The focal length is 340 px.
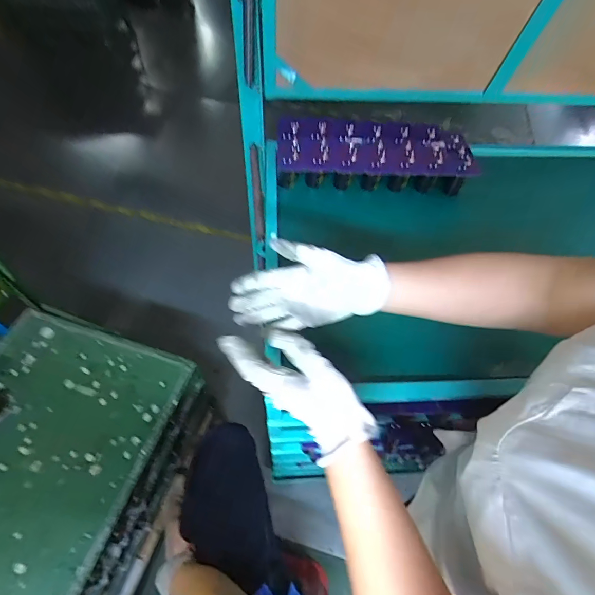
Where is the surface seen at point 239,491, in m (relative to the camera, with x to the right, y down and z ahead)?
(-0.130, 0.437, 0.770)

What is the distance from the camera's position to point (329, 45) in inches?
23.17

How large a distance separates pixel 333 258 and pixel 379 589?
0.302 meters

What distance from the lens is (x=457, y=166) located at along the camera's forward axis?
65.1 centimetres

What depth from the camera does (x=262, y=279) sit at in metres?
0.413

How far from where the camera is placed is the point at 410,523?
0.313 m

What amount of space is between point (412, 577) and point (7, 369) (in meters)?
1.099

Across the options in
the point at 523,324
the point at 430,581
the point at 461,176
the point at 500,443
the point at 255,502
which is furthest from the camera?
the point at 255,502

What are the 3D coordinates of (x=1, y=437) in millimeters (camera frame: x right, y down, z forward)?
(-723, 342, 835)

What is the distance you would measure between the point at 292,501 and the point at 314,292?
1062 millimetres

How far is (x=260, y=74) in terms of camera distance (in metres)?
0.598

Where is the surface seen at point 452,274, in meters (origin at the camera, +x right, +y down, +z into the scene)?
(0.176, -0.027, 0.388)

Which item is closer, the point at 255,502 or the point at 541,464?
the point at 541,464

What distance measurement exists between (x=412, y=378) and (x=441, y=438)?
16.3 centimetres

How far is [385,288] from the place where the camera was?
40.1 centimetres

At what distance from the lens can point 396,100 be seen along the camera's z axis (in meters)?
0.662

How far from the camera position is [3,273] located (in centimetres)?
90.0

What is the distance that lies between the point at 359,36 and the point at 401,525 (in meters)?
0.690

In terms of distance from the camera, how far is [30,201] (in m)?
1.692

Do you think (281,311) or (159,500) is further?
(159,500)

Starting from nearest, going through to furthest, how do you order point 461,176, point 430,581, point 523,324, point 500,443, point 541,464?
point 541,464 → point 500,443 → point 430,581 → point 523,324 → point 461,176

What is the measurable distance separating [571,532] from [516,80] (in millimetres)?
732

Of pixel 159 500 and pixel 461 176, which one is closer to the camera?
pixel 461 176
